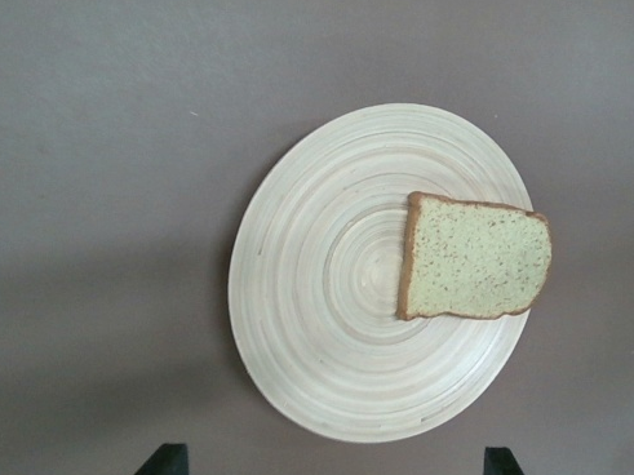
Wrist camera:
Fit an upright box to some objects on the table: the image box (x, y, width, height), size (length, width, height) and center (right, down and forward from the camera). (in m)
1. round white wooden plate: [227, 105, 305, 338], [0.291, 0.272, 0.036], [0.061, 0.038, 0.441] m

